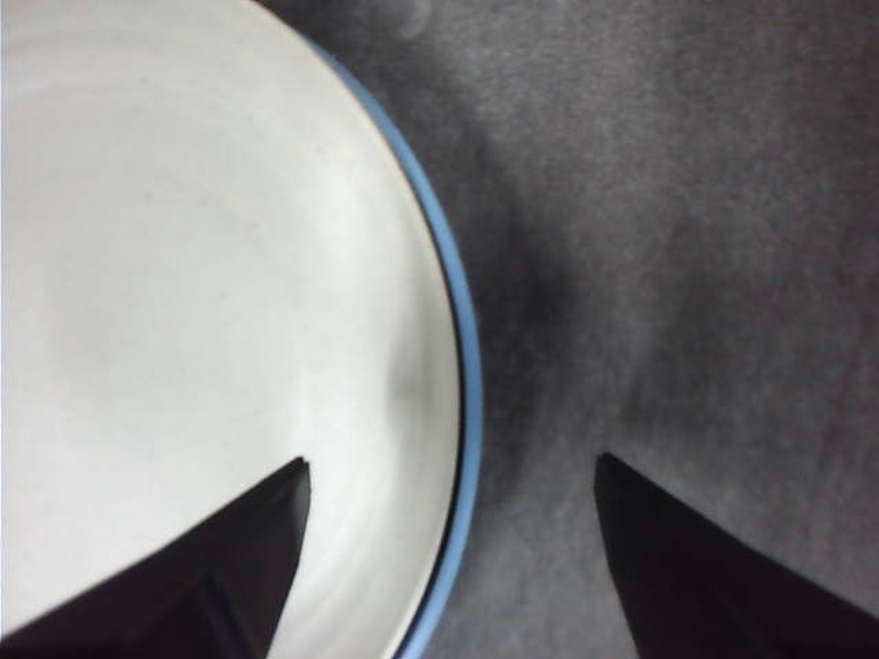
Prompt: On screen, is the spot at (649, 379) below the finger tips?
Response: No.

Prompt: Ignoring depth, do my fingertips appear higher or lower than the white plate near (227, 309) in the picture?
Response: Lower.

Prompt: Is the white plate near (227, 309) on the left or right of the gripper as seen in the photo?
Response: Left.

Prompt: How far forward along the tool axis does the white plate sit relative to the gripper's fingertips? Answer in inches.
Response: 2.1 in.

